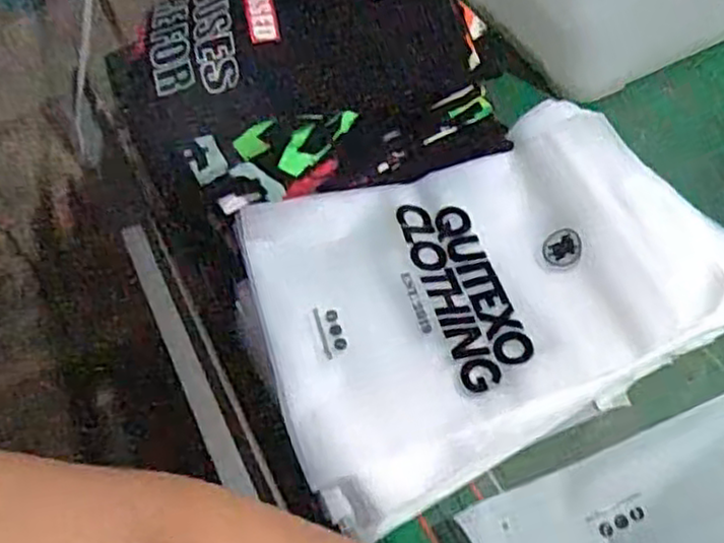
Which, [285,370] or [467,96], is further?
[467,96]

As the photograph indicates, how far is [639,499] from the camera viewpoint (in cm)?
54.6

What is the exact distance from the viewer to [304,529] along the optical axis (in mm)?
439

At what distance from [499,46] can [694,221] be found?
0.265 meters

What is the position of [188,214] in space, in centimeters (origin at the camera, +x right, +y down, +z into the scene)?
(-15.2, -5.2, 68.8)

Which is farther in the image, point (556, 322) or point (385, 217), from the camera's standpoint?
point (385, 217)

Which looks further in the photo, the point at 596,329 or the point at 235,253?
the point at 235,253

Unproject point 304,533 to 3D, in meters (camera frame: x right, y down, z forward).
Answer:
(-0.031, 0.148, 0.436)

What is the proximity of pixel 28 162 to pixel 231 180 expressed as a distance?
0.548 ft

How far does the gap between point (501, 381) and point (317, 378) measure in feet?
0.497

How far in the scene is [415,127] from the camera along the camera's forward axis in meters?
0.722

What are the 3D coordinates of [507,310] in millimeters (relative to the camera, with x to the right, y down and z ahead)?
(128, 34, 641)

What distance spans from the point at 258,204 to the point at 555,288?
0.904 feet

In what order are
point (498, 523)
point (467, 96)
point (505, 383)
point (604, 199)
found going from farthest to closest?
point (467, 96)
point (604, 199)
point (505, 383)
point (498, 523)

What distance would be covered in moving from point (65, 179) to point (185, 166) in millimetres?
104

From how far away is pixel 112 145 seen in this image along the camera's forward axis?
2.161ft

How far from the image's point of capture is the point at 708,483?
1.765 feet

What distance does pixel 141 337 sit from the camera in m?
0.740

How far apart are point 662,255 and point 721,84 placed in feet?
0.961

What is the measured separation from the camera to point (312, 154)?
663 mm

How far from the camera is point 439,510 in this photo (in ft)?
1.912

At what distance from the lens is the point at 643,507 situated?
54.3 centimetres

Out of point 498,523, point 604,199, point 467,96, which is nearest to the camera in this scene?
point 498,523
